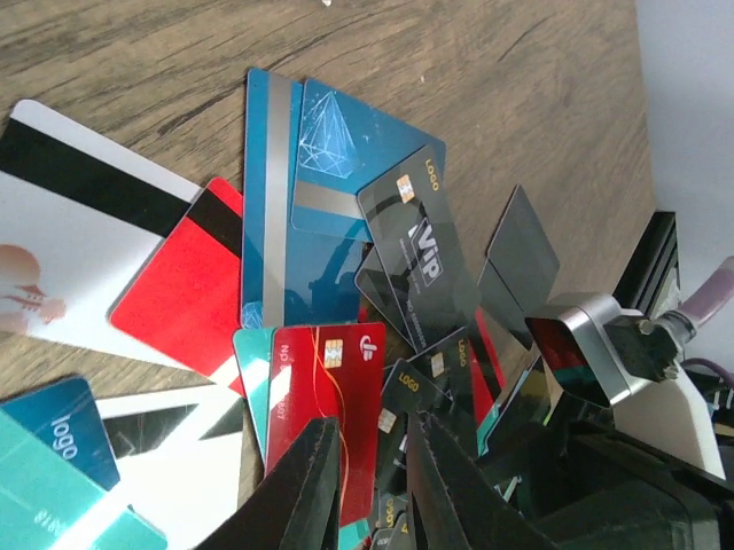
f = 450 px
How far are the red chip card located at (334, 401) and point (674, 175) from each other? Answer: 511 millimetres
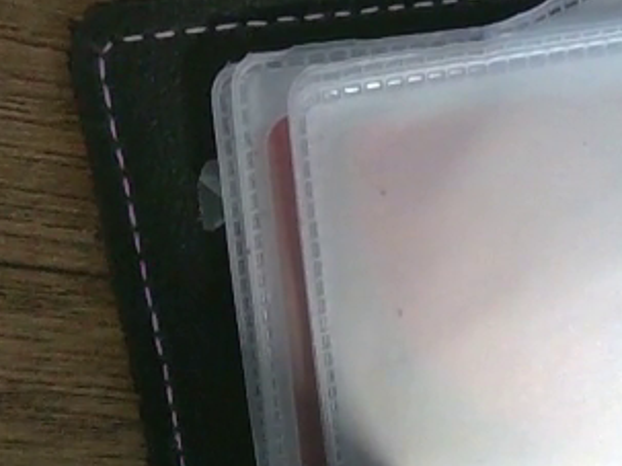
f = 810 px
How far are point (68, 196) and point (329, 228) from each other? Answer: 27 millimetres
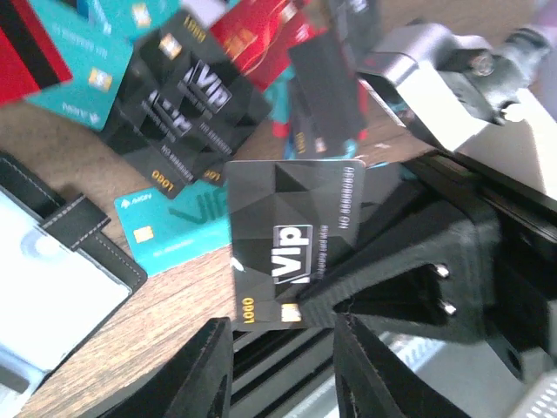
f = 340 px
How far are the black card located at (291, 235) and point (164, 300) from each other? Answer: 122 millimetres
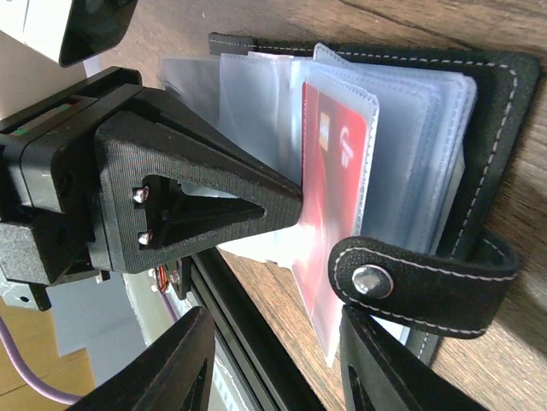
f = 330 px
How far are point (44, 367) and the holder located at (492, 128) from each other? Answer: 3843 millimetres
